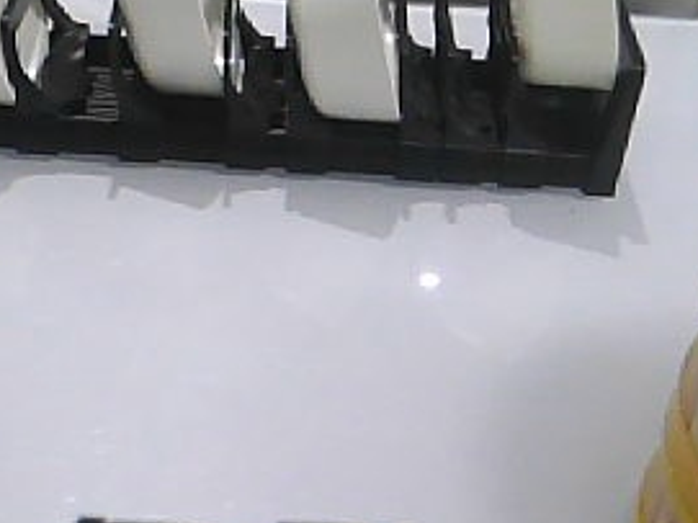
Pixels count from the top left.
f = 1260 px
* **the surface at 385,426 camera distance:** 0.558 meters
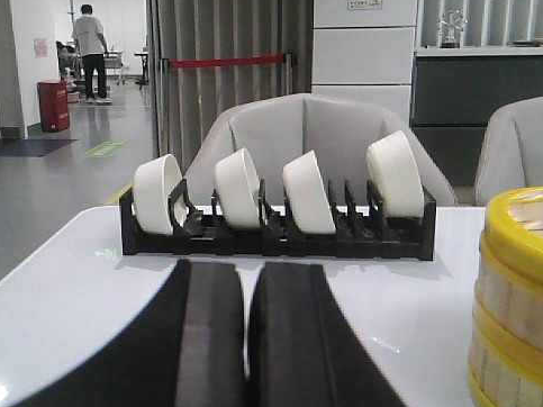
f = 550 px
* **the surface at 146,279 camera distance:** 0.662 meters
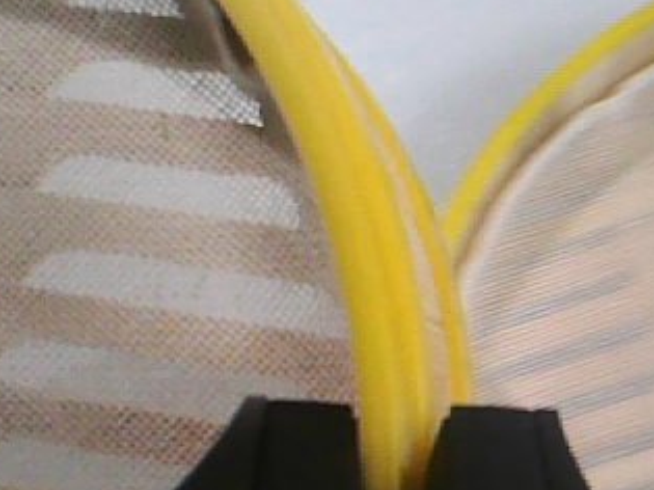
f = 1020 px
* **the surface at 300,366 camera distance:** 0.146 meters
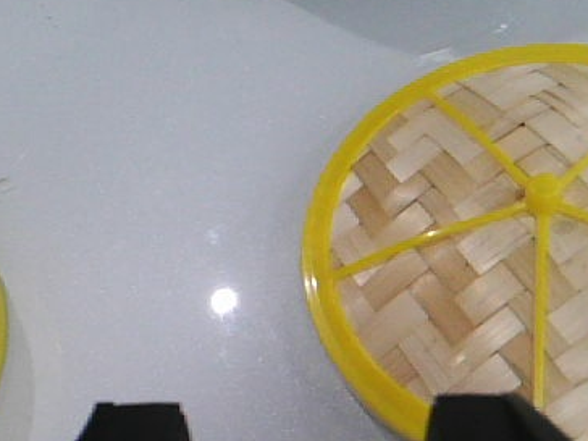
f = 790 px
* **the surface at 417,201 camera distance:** 0.366 meters
